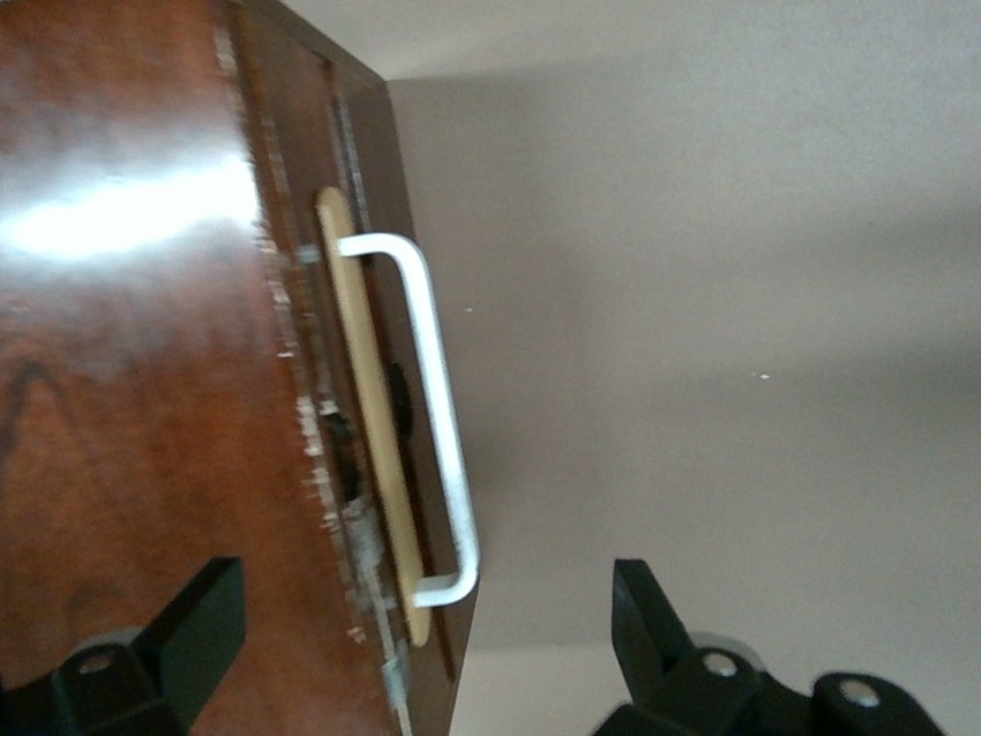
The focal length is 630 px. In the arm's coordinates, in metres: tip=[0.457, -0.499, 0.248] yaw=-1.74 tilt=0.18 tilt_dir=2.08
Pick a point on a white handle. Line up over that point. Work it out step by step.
White handle: pixel (438, 590)
Spot straight below the gripper: (506, 369)
Offset right in the picture ≈ -0.018 m
Offset up in the picture ≈ -0.062 m
Picture right, in the arm's axes = (cos(yaw), sin(yaw)) = (cos(-1.74), sin(-1.74)) = (-0.168, -0.986)
Picture up, in the arm's axes = (-sin(yaw), cos(yaw)) = (0.986, -0.168)
Move = offset right · picture right + offset up · picture up = -0.018 · (-0.168, -0.986) + (-0.062) · (0.986, -0.168) = (-0.058, 0.028) m
New position = tip + move = (0.457, -0.499) + (-0.058, 0.028) = (0.399, -0.471) m
Distance to move = √((-0.058)² + 0.028²) = 0.064 m
Lined up before the move (within 0.02 m)? 0.064 ≥ 0.02, so no
